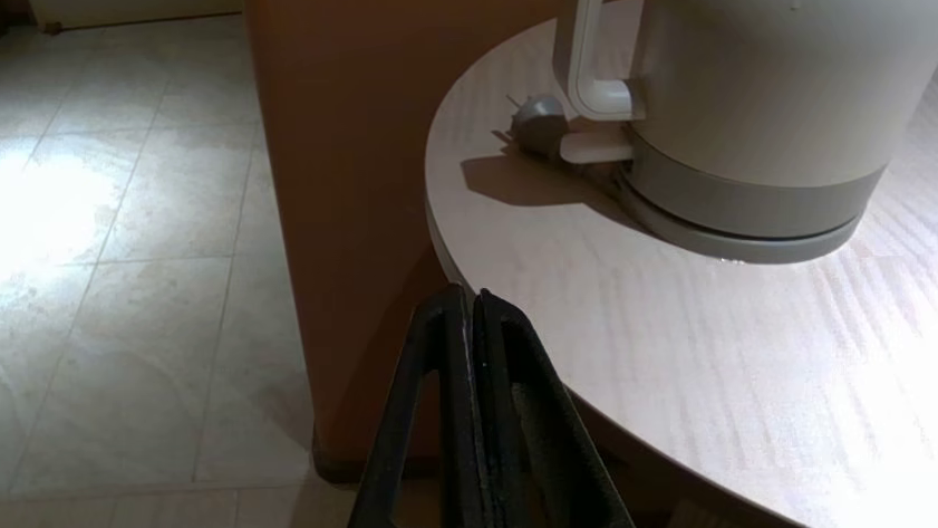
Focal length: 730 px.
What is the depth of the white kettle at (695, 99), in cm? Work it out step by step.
Real span ≈ 16.6 cm
Edge pixels: (569, 99), (919, 99)
Span in the image = 919 - 569 = 350 px
Depth = focal length × real span / span in the image = 730 × 16.6 / 350 = 34.6 cm
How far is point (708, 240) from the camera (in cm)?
40.1
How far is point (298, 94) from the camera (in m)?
0.759
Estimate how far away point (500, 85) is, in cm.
55.3
